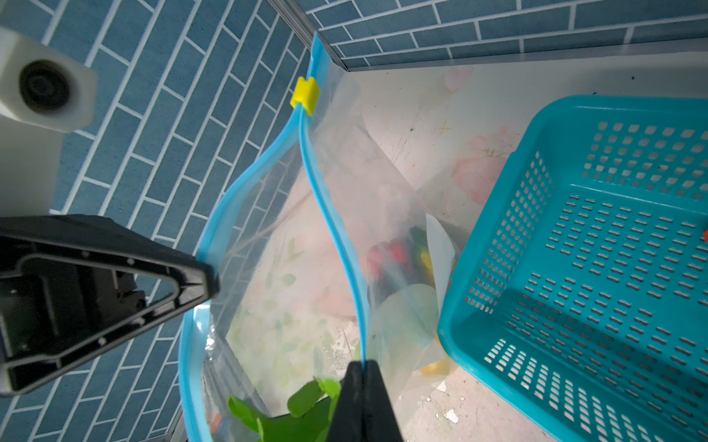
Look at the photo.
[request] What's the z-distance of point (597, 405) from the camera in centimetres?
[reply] 22.6
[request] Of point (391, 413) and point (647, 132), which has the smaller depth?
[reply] point (391, 413)
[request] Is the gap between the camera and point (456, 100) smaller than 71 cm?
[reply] Yes.
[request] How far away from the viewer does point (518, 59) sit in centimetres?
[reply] 39.4
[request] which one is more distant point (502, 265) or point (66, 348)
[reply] point (502, 265)
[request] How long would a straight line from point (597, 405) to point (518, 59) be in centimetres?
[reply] 43.8
